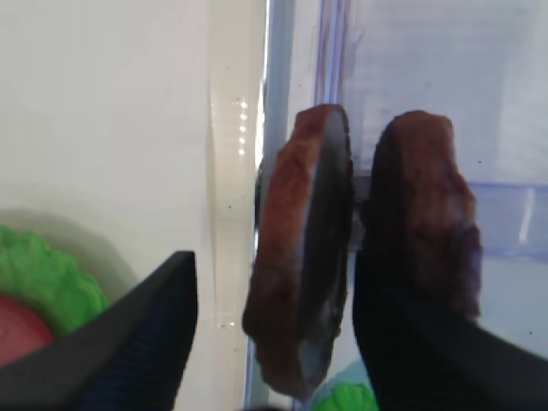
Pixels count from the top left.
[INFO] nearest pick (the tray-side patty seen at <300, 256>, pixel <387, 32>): the tray-side patty seen at <300, 256>
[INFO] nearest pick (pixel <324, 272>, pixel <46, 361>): pixel <46, 361>
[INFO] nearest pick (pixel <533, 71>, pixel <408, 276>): pixel <408, 276>
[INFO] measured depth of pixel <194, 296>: 11.8 cm
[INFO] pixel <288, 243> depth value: 9.9 cm
